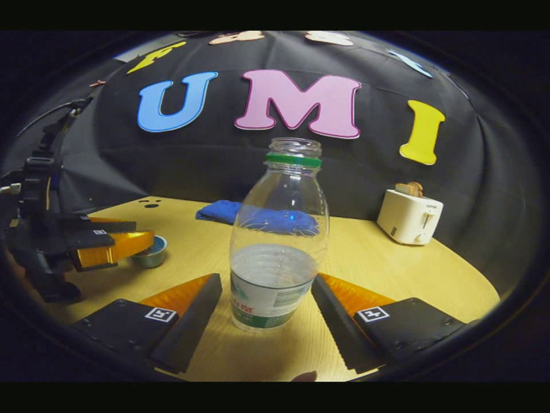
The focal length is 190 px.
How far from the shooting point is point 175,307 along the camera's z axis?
82 millimetres

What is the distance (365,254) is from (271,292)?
36.2cm

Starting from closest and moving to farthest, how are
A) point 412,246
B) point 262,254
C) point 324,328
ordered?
1. point 262,254
2. point 324,328
3. point 412,246

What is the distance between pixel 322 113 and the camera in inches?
21.89

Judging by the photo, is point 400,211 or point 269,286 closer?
point 269,286

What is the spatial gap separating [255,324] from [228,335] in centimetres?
5.0

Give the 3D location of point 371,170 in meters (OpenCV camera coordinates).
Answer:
(0.363, -0.153, 0.608)

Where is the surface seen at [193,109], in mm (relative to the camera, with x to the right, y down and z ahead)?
(-299, -416, 551)

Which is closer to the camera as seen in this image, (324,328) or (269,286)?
(269,286)

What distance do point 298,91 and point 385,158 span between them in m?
0.425

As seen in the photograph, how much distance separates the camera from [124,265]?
0.759ft

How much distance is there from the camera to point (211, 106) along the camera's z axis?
0.556 meters

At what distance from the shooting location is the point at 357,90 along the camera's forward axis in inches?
19.91

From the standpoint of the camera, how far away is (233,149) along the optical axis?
2.072 feet

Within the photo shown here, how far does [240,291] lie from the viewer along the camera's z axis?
0.127 m

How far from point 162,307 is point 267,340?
136 mm

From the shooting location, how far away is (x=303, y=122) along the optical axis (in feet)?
1.892
